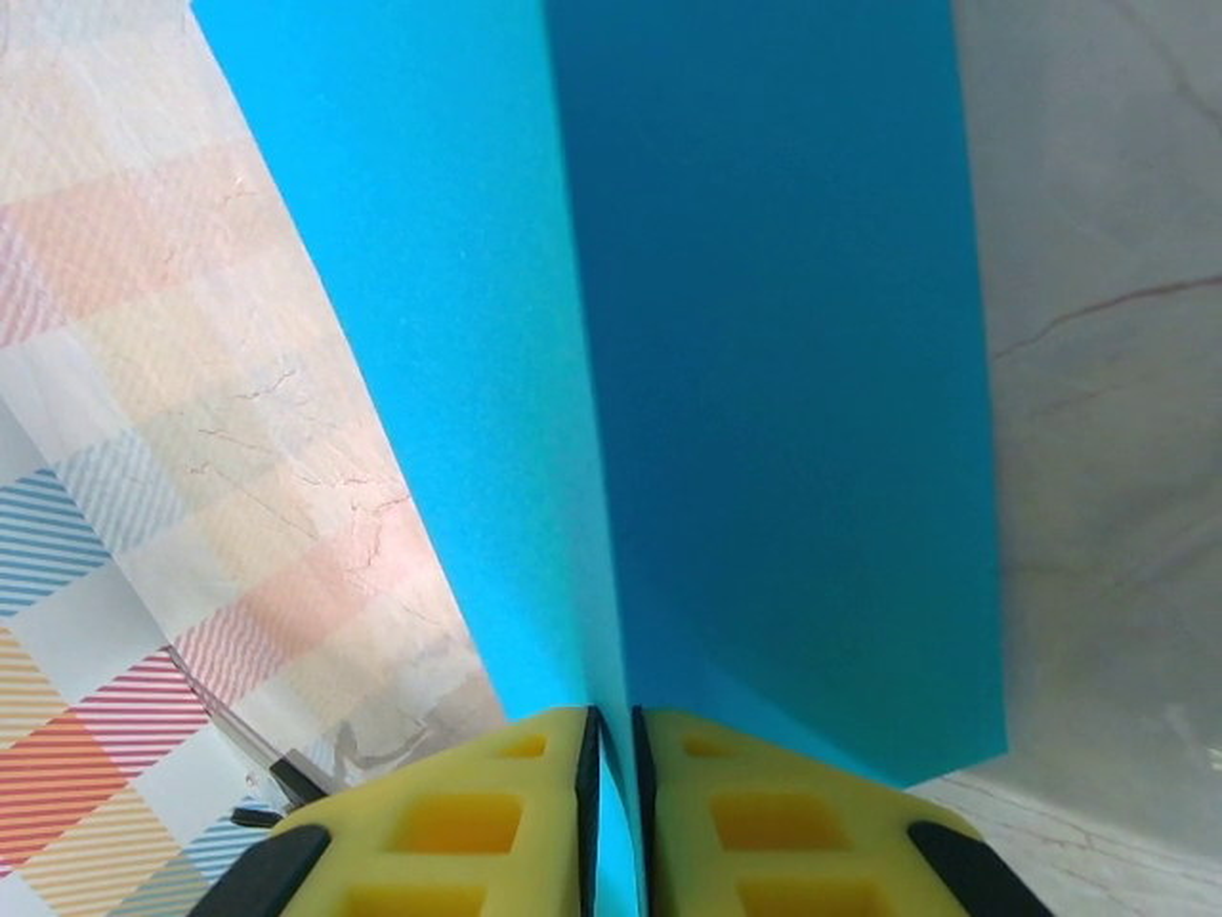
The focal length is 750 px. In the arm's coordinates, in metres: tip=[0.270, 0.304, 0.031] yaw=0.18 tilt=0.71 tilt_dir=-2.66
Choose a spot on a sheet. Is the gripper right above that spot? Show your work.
Sheet: at (764, 383)
Going straight down, the gripper lands at: (614, 744)
Gap right in the image ~ 0.009 m
Gap up in the image ~ 0.051 m
Image right, in the arm's axes = (cos(yaw), sin(yaw)) = (cos(0.18), sin(0.18)) = (0.984, 0.179)
Image up, in the arm's axes = (-sin(yaw), cos(yaw)) = (-0.179, 0.984)
Move = gap right * image right + gap up * image up = 0.009 * (0.984, 0.179) + 0.051 * (-0.179, 0.984) = (0.000, 0.052) m
Goal = tip + move = (0.270, 0.304) + (0.000, 0.052) = (0.270, 0.356) m
Length of the move = sqrt(0.000**2 + 0.052**2) = 0.052 m
Lined up (within 0.02 m)? 0.052 >= 0.02, so no
